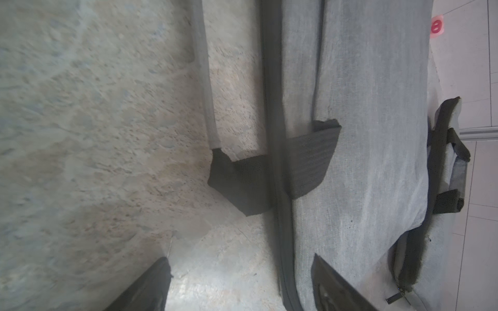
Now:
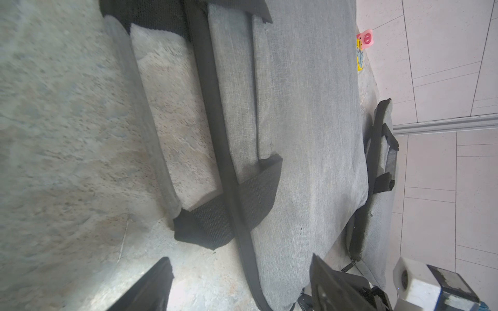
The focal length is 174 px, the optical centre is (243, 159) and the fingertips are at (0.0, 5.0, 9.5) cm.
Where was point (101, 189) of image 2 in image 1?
[147, 203]
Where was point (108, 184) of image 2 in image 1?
[154, 198]
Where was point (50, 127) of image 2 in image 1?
[102, 138]
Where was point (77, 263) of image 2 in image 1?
[122, 282]
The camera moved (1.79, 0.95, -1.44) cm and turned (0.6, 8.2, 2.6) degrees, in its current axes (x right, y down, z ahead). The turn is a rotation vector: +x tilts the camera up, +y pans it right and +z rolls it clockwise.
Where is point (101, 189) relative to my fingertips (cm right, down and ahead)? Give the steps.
Match in image 1: (147, 203)
Lens distortion: small
With the camera's turn undone = (147, 203) rotated by (-0.6, -8.2, -2.6) degrees = (114, 215)
Parallax in y = 215 - 189 = 26 px
Pixels from centre = 215 - 159 = 56 px
Depth = (focal length · move down - pixels from centre · move ahead) / parallax = (174 · 0.95 - 56 · (-1.44)) / 26 = (165.3 - (-80.64)) / 26 = 245.94 / 26 = 9.5 cm
Right of the camera = (x - centre x) · depth / focal length = (101 - 243) · 9.5 / 174 = -7.8 cm
Down from the camera = (y - centre y) · depth / focal length = (189 - 159) · 9.5 / 174 = 1.6 cm
Offset = (right, down, depth) - fingertips = (-7.8, 1.6, 9.5) - (0.0, 5.0, 9.5) = (-7.8, -3.4, 0.0) cm
Between the fingers? no
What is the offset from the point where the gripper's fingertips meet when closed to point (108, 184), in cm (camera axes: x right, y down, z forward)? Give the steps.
Match in image 1: (154, 198)
Lens distortion: small
With the camera's turn undone = (154, 198) rotated by (-0.6, -8.2, -2.6) degrees = (122, 208)
Parallax in y = 208 - 184 = 24 px
Pixels from centre = 208 - 159 = 49 px
Depth = (focal length · move down - pixels from centre · move ahead) / parallax = (174 · 0.95 - 49 · (-1.44)) / 24 = (165.3 - (-70.56)) / 24 = 235.86 / 24 = 9.8 cm
Right of the camera = (x - centre x) · depth / focal length = (108 - 243) · 9.8 / 174 = -7.6 cm
Down from the camera = (y - centre y) · depth / focal length = (184 - 159) · 9.8 / 174 = 1.4 cm
Offset = (right, down, depth) - fingertips = (-7.6, 1.4, 9.8) - (0.0, 5.0, 9.5) = (-7.6, -3.6, 0.3) cm
Between the fingers? no
